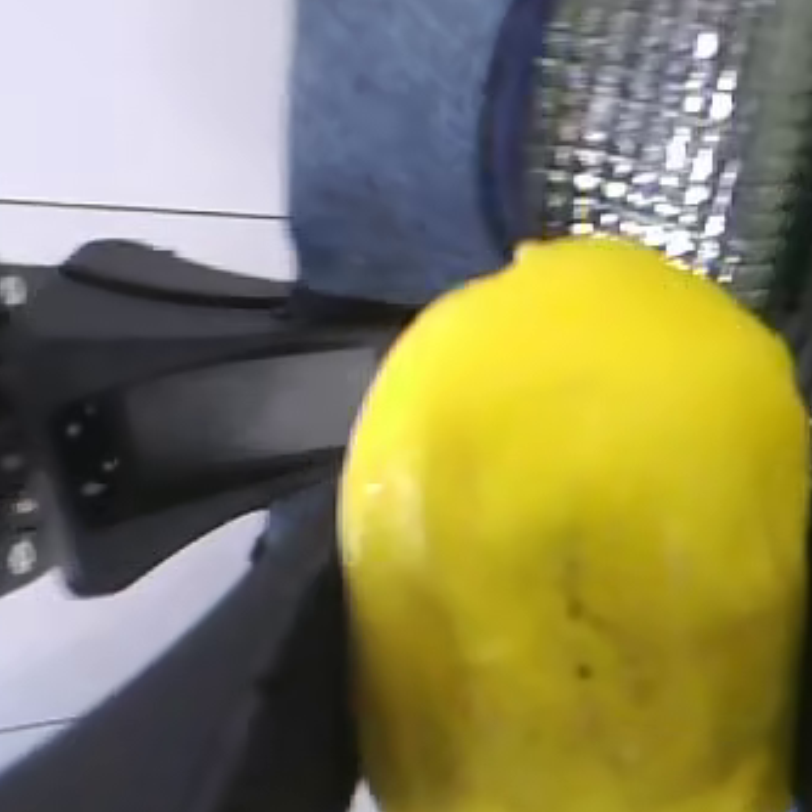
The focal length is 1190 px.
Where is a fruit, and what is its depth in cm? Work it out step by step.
Pixel: (574, 584)
Opposite edges: (346, 593), (808, 593)
Apparent size = 808 − 346 = 462 px
Real size ≈ 4.0 cm
Distance from the camera = focal length × real size ÷ apparent size = 1190 × 4.0 ÷ 462 = 10.3 cm
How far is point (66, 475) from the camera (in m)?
0.189
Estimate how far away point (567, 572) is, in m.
0.094
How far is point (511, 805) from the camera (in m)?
0.099
